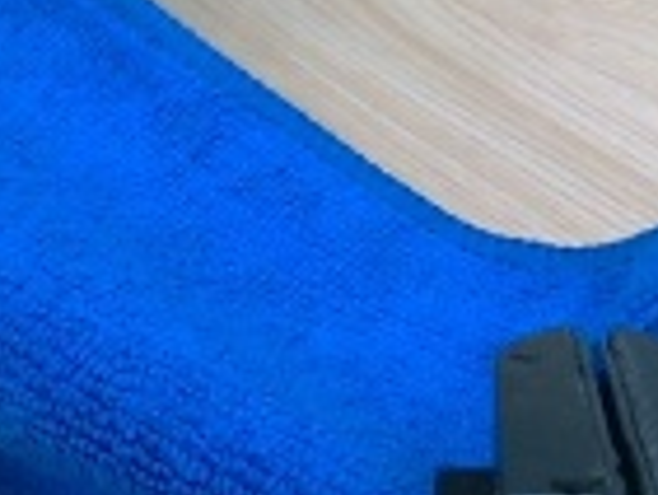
Q: camera to the point at (333, 203) distance pls
In centimeters, please. Roughly is fine. Spell it out.
A: fifteen centimetres
Q: Which is closer to the camera if you compare the point at (329, 487) and the point at (529, 175)?
A: the point at (329, 487)
Q: Which has the larger distance to the camera, the point at (2, 128) or the point at (7, 422)?
A: the point at (2, 128)
Q: Which is closer to the camera if you compare the point at (249, 212) and the point at (249, 417)?
A: the point at (249, 417)
Q: Kindly provide the distance between the point at (7, 422) and the point at (249, 212). In centimeters, please. Roughly is fine. Spell it out.
A: four centimetres
Q: Estimate the distance that separates the point at (249, 417) and the point at (529, 175). In centimeters, please. Roughly is fine. Spell it out.
A: fourteen centimetres
